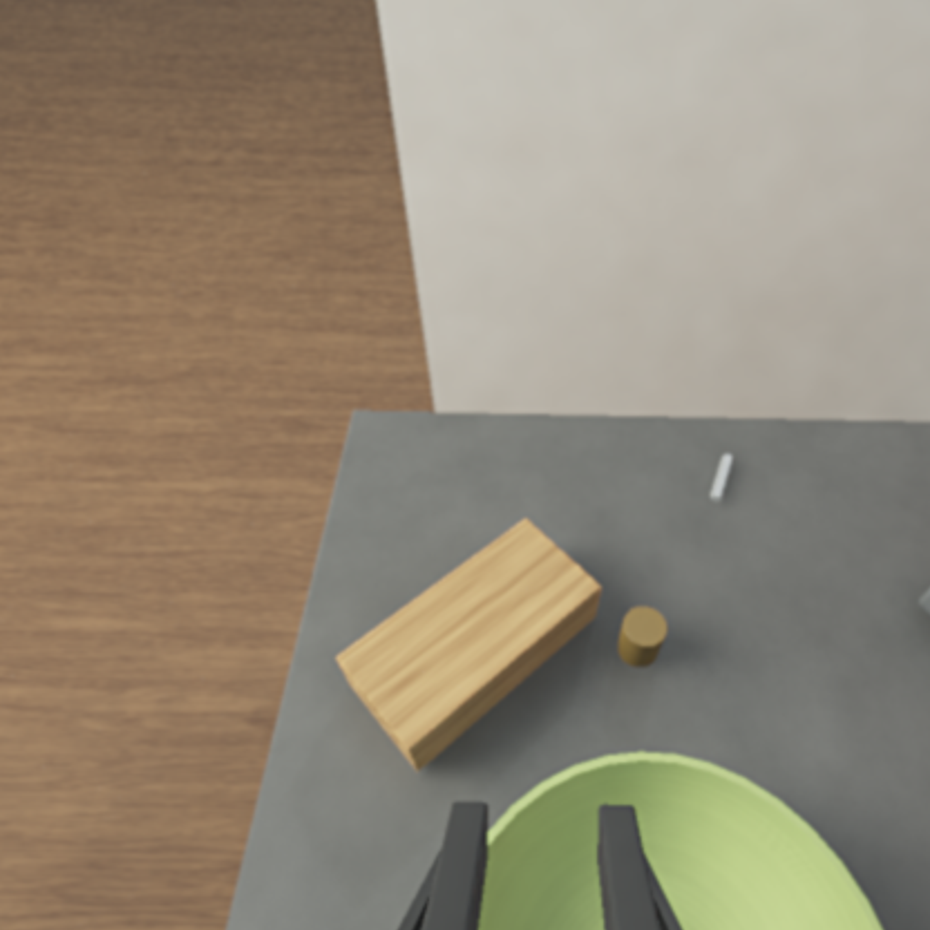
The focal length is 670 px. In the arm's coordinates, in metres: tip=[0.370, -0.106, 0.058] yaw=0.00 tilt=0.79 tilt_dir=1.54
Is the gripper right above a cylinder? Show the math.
Cylinder: at (642, 636)
Where the gripper would land, going straight down: (532, 911)
Offset right in the image ≈ 0.052 m
Offset up in the image ≈ 0.116 m
Image right, in the arm's axes = (cos(yaw), sin(yaw)) = (cos(0.00), sin(0.00)) = (1.000, 0.000)
Image up, in the arm's axes = (-sin(yaw), cos(yaw)) = (0.000, 1.000)
Move = offset right × image right + offset up × image up = 0.052 × (1.000, 0.000) + 0.116 × (0.000, 1.000) = (0.052, 0.116) m
Target = tip + move = (0.370, -0.106) + (0.052, 0.116) = (0.422, 0.010) m
Length of the move = √(0.052² + 0.116²) = 0.127 m
Lined up (within 0.02 m)? 0.127 ≥ 0.02, so no
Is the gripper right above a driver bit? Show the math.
Driver bit: at (720, 477)
Where the gripper would land, going straight down: (532, 911)
Offset right in the image ≈ 0.115 m
Offset up in the image ≈ 0.237 m
Image right, in the arm's axes = (cos(yaw), sin(yaw)) = (cos(0.00), sin(0.00)) = (1.000, 0.000)
Image up, in the arm's axes = (-sin(yaw), cos(yaw)) = (0.000, 1.000)
Move = offset right × image right + offset up × image up = 0.115 × (1.000, 0.000) + 0.237 × (0.000, 1.000) = (0.115, 0.237) m
Target = tip + move = (0.370, -0.106) + (0.115, 0.237) = (0.485, 0.131) m
Length of the move = √(0.115² + 0.237²) = 0.263 m
Lined up (within 0.02 m)? 0.263 ≥ 0.02, so no
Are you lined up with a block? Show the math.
Block: at (470, 640)
Where the gripper would land, going straight down: (532, 911)
Offset right in the image ≈ -0.033 m
Offset up in the image ≈ 0.108 m
Image right, in the arm's axes = (cos(yaw), sin(yaw)) = (cos(0.00), sin(0.00)) = (1.000, 0.000)
Image up, in the arm's axes = (-sin(yaw), cos(yaw)) = (0.000, 1.000)
Move = offset right × image right + offset up × image up = -0.033 × (1.000, 0.000) + 0.108 × (0.000, 1.000) = (-0.033, 0.108) m
Target = tip + move = (0.370, -0.106) + (-0.033, 0.108) = (0.337, 0.002) m
Length of the move = √((-0.033)² + 0.108²) = 0.113 m
Lined up (within 0.02 m)? 0.113 ≥ 0.02, so no
